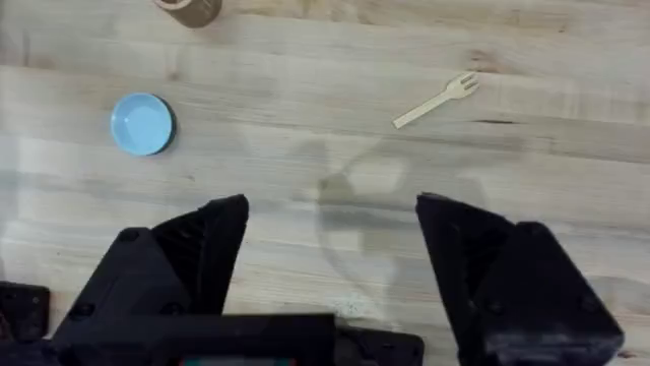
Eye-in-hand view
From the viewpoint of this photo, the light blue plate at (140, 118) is 47.5 cm away.
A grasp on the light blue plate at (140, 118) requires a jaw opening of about 7.9 cm.
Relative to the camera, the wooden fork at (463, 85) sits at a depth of 45.3 cm.
